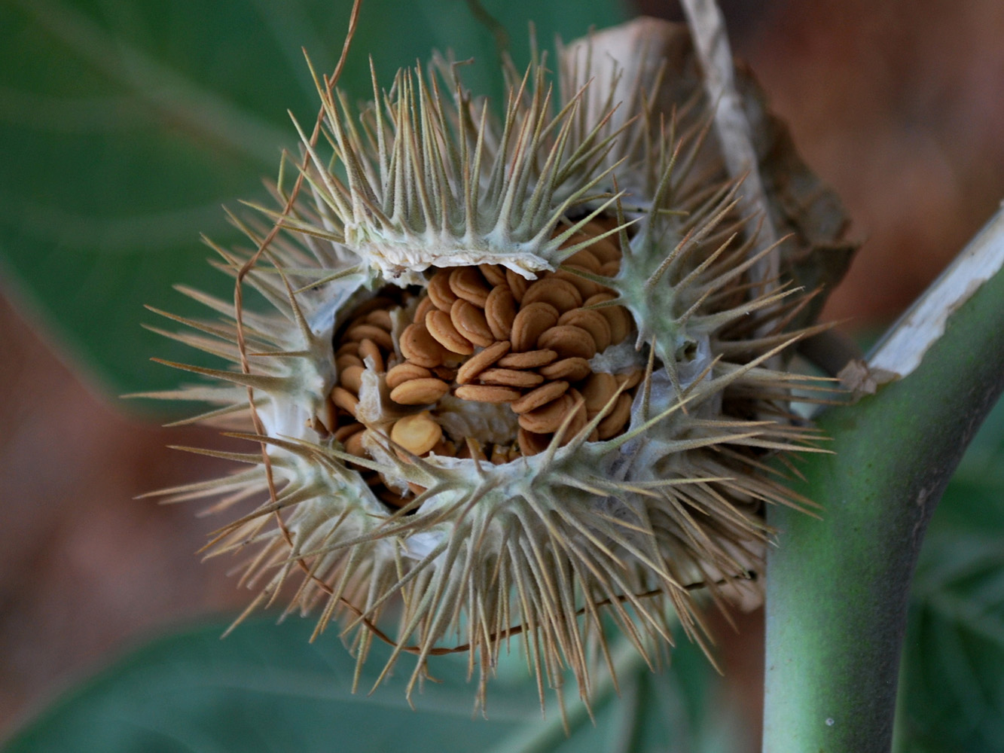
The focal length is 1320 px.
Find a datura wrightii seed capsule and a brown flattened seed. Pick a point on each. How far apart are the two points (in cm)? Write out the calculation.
Datura wrightii seed capsule: at (505, 367), depth ≈ 9.9 cm
Brown flattened seed: at (486, 394), depth ≈ 9.8 cm
Difference across the image ≈ 0.2 cm
Depth difference = 9.9 - 9.8 = 0.1 cm
Total distance = √(difference across the image² + depth difference²) = √(0.2² + 0.1²) = 0.2 cm
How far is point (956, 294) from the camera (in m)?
0.10
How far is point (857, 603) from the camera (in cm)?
10.4
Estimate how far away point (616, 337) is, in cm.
10.2
